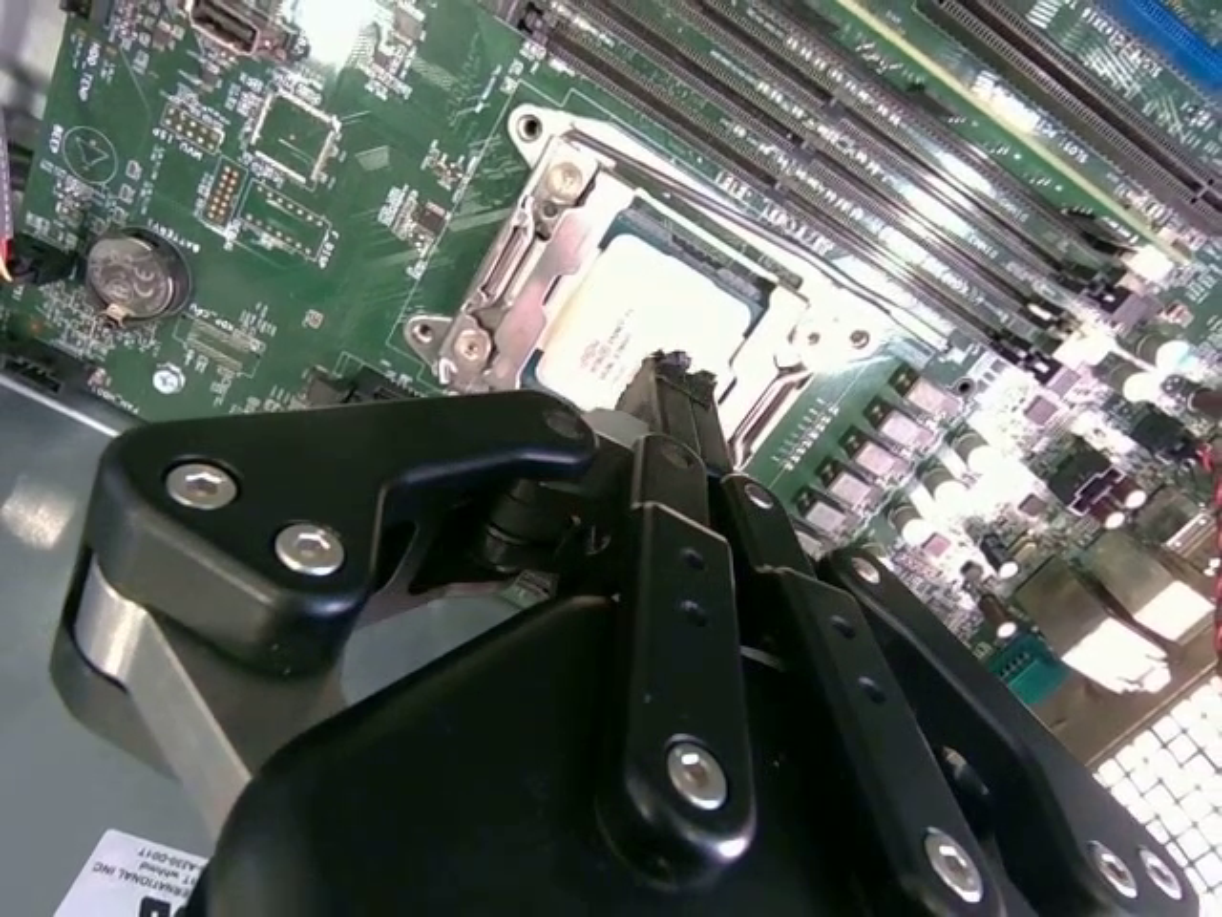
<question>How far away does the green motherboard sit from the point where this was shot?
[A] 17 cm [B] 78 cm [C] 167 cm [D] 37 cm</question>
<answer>[A] 17 cm</answer>
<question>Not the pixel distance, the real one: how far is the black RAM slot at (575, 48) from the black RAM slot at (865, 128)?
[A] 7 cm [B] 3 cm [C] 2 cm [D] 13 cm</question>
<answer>[A] 7 cm</answer>
